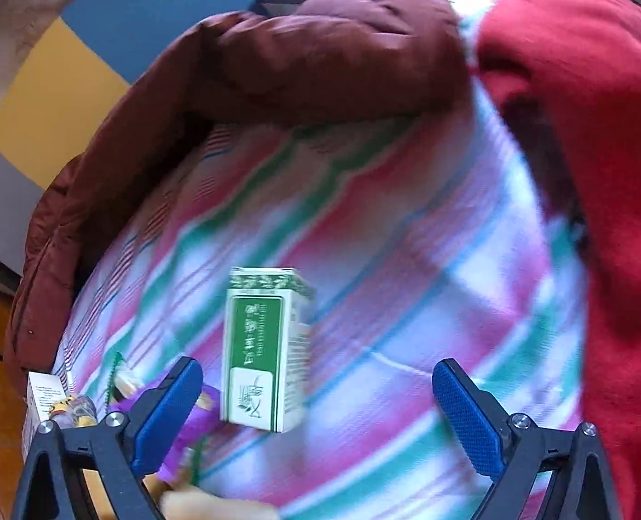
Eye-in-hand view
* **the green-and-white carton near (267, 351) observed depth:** 10.6 centimeters
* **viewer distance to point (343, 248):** 14.4 centimeters
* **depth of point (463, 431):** 7.5 centimeters
